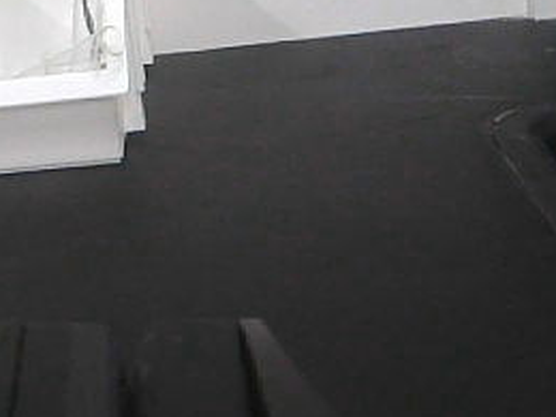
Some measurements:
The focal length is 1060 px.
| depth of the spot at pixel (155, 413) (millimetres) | 98 |
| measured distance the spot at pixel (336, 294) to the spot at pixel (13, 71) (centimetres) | 27.2 |
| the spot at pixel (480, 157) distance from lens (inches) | 23.8 |
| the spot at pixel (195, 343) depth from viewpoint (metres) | 0.110 |
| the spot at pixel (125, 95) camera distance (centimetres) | 58.8 |
